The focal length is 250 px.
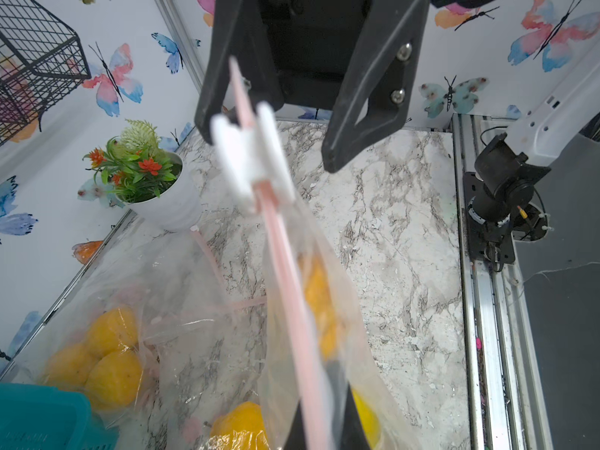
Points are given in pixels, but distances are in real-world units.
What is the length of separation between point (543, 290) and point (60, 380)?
0.734 meters

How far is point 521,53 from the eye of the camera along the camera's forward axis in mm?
513

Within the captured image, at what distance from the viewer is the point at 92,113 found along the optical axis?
0.545 meters

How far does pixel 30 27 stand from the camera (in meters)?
0.442

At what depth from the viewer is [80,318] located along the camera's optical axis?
0.483 meters

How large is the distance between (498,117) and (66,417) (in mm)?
975

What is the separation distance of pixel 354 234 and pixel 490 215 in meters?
0.240

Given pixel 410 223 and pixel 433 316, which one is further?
pixel 410 223

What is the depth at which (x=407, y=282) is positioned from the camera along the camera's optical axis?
42.3cm

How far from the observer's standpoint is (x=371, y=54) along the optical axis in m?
0.093

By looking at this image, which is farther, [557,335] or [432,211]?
[432,211]

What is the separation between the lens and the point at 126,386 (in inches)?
14.14

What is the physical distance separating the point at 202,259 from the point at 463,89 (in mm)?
709

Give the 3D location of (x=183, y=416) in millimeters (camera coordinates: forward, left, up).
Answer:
(372, 165, -258)

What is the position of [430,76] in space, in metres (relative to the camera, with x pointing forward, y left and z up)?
(0.597, -0.320, 0.338)

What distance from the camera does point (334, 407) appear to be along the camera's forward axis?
6.8 cm

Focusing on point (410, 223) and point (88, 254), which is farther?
point (88, 254)

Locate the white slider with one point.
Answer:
(252, 156)
